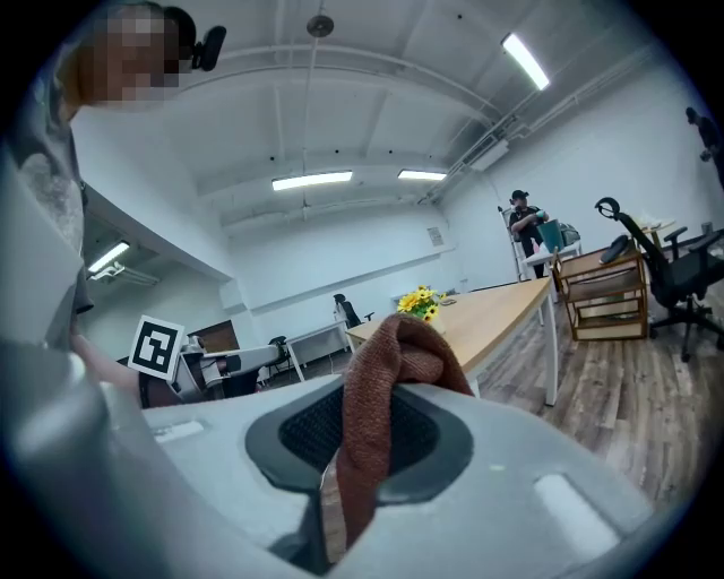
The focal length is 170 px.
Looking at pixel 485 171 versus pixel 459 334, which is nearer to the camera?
pixel 459 334

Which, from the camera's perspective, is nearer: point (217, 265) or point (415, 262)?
point (217, 265)

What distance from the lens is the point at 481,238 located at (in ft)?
12.764

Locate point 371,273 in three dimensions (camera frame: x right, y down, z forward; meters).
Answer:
(0.184, -0.404, 3.955)

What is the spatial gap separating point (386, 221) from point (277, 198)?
258.9 cm

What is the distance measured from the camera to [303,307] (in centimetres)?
342.4

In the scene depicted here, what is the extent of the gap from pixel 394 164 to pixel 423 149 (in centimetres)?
82.5

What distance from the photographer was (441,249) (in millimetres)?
4629

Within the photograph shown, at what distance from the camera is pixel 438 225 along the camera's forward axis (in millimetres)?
4715

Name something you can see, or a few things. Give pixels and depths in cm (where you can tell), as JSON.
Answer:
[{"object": "cloth", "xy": [387, 390]}, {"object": "plant", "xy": [420, 301], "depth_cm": 53.4}]

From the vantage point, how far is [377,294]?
12.926 feet

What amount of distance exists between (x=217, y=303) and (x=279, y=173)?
264.8cm

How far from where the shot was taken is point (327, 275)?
358.0 centimetres

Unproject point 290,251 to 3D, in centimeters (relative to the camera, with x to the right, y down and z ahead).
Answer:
(-154.6, -81.7, 338.4)

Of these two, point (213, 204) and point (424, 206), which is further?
point (424, 206)

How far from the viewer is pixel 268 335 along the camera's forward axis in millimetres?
3147

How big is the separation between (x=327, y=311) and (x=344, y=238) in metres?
1.688

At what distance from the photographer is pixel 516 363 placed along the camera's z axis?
114.9 cm
